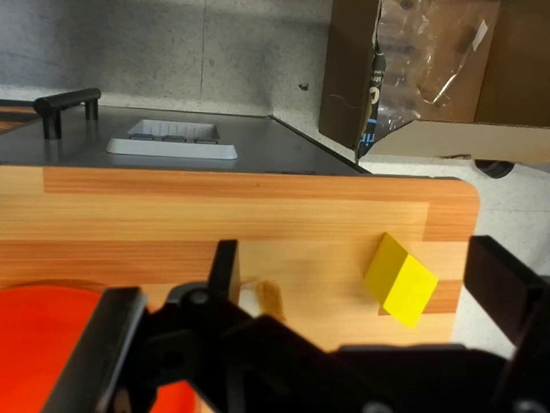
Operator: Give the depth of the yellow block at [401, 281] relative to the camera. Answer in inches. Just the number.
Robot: 9.8
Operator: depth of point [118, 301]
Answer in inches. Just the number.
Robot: 4.2
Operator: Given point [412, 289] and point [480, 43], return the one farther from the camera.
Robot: point [480, 43]
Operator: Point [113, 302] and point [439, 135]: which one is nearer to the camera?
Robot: point [113, 302]
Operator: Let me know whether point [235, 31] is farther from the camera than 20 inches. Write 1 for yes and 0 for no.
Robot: 1
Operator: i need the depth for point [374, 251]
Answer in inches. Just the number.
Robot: 11.7
